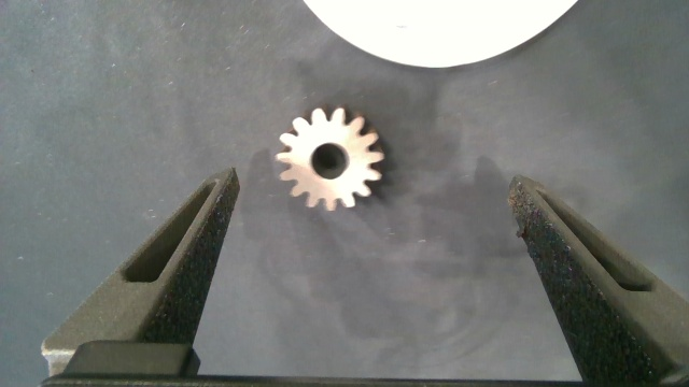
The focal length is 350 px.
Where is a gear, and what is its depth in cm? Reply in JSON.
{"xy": [342, 155], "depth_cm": 14.7}
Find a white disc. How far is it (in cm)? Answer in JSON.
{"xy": [420, 32], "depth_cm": 13.8}
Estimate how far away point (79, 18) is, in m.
0.144
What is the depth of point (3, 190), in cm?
17.0
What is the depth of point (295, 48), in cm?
14.7
